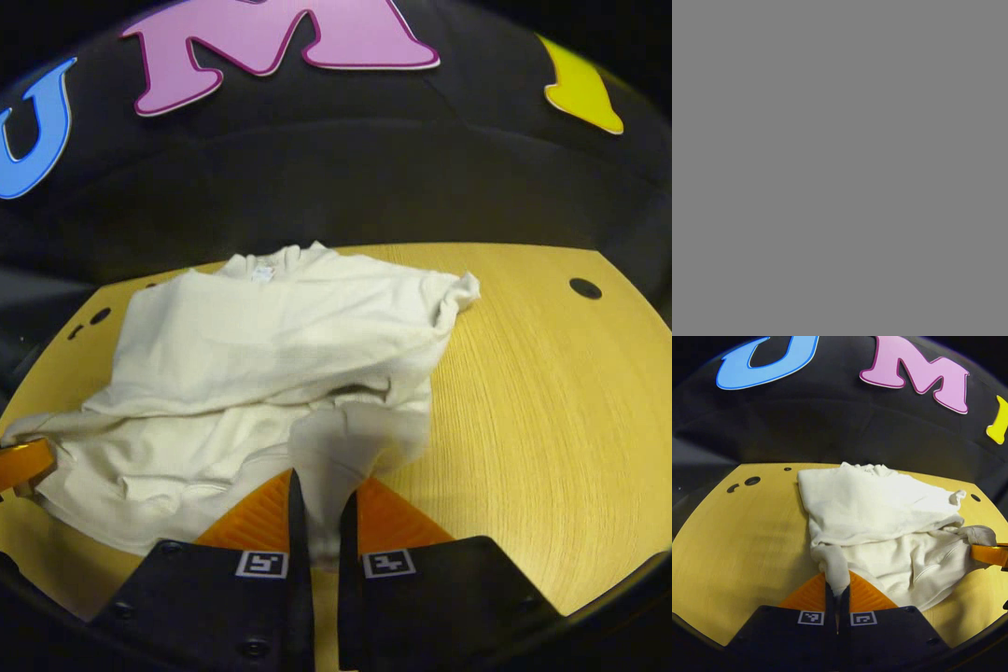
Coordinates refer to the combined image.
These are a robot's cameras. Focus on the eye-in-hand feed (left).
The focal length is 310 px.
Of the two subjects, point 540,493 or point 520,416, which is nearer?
point 540,493

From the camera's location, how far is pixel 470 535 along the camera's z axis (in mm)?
163

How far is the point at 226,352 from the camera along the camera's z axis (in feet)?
0.996

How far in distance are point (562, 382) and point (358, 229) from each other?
0.378 m

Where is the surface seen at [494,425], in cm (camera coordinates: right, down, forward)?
(14.5, 8.9, 23.2)

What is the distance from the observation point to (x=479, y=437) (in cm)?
22.6

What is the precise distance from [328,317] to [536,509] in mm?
301

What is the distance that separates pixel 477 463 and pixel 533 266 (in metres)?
0.373

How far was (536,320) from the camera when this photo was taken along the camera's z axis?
0.324 m

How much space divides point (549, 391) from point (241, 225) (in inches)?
19.38

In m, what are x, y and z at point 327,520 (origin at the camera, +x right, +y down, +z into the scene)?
(-0.002, 0.082, 0.098)

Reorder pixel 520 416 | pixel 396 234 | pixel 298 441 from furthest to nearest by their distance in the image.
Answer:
pixel 396 234
pixel 520 416
pixel 298 441

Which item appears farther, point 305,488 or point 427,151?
point 427,151

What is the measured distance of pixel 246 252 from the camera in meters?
0.500

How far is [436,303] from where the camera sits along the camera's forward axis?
12.75 inches

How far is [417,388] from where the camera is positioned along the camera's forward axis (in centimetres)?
25.3

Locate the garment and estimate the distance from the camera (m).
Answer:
(261, 373), 0.278 m

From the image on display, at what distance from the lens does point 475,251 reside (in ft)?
1.438
